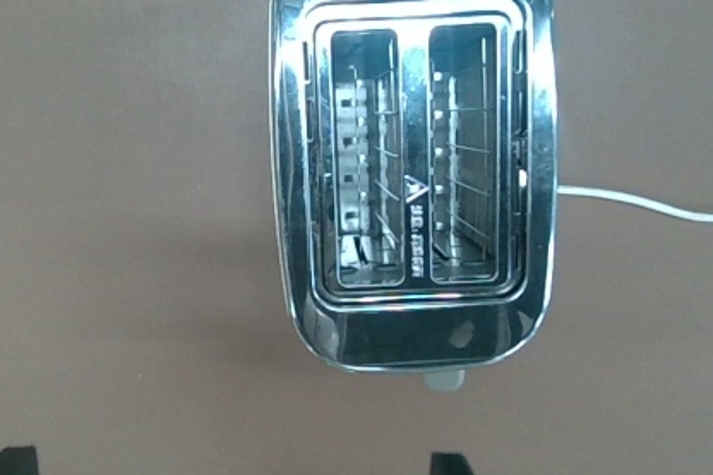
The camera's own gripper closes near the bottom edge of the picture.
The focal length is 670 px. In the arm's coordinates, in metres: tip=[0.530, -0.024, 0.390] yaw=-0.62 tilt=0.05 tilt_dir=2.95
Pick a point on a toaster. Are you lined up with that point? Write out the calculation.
Toaster: at (413, 213)
Spot straight below the gripper: (279, 279)
Error right in the picture ≈ 0.075 m
Error up in the picture ≈ 0.038 m
Picture right, in the arm's axes = (cos(yaw), sin(yaw)) = (cos(-0.62), sin(-0.62)) = (0.814, -0.581)
Picture up, in the arm's axes = (-sin(yaw), cos(yaw)) = (0.581, 0.814)
Move = error right × picture right + error up × picture up = 0.075 × (0.814, -0.581) + 0.038 × (0.581, 0.814) = (0.083, -0.013) m
Target = tip + move = (0.530, -0.024) + (0.083, -0.013) = (0.613, -0.037) m
Length of the move = √(0.083² + (-0.013)²) = 0.084 m
Lined up (within 0.02 m)? 0.084 ≥ 0.02, so no
